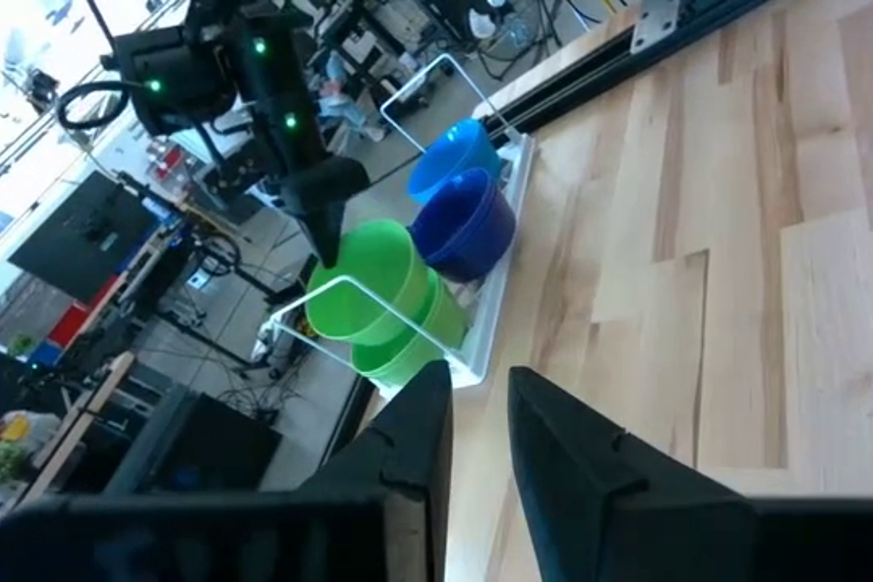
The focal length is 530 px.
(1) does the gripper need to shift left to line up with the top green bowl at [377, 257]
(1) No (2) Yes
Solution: 2
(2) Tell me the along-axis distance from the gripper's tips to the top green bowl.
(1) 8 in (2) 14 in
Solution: 2
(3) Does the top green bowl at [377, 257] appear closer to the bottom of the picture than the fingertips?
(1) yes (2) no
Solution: 2
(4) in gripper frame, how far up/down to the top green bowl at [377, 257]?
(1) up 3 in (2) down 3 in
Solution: 2
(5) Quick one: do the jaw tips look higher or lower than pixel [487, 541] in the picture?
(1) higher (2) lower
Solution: 1
